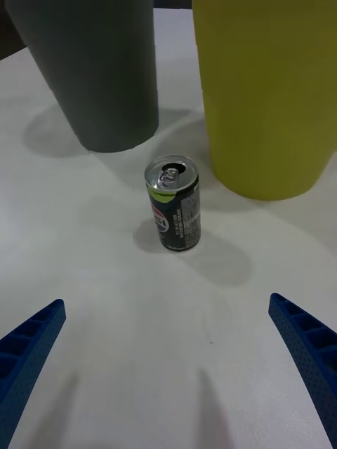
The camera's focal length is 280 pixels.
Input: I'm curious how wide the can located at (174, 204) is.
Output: 5.0 cm wide.
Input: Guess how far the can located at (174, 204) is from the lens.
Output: I'd estimate 26.2 cm.
